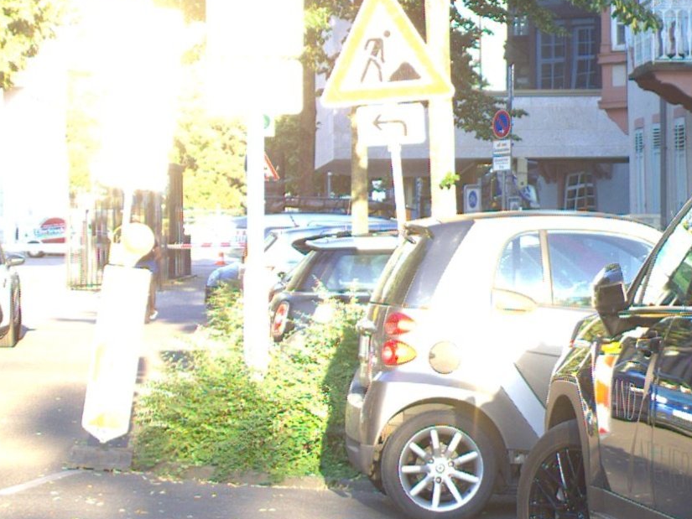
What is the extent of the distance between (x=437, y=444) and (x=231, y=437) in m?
3.64

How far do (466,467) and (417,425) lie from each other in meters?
0.37

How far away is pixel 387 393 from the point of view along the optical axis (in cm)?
1519

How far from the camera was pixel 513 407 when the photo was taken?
556 inches

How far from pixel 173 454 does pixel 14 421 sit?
486 centimetres

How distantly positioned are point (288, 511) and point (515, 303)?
5.73 feet

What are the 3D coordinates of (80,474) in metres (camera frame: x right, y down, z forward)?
(-1.60, 1.29, 17.47)

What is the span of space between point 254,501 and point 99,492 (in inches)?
45.9

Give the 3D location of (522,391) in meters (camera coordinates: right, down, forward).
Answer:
(0.87, 0.65, 14.11)

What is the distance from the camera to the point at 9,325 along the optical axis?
38.1 metres

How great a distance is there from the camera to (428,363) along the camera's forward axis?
1414cm

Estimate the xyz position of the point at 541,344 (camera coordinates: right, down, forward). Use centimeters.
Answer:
(96, 42, 1418)

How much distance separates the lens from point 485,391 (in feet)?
46.3

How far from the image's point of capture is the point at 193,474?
17.4 m

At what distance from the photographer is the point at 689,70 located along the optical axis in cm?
4059

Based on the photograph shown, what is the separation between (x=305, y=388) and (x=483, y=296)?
3.76m

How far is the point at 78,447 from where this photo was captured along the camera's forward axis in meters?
19.8

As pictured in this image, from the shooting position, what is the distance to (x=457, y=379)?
46.4 feet
